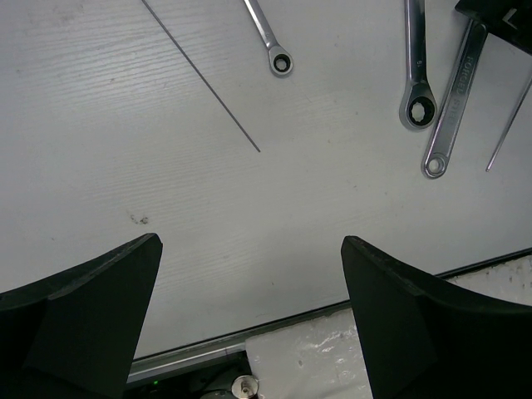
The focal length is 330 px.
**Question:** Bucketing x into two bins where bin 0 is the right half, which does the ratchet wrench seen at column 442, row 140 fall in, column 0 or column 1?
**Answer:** column 0

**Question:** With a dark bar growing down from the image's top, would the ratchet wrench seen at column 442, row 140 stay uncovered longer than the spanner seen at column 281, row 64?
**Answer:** yes

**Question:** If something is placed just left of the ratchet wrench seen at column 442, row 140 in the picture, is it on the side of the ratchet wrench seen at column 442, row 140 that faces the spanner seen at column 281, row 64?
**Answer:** yes

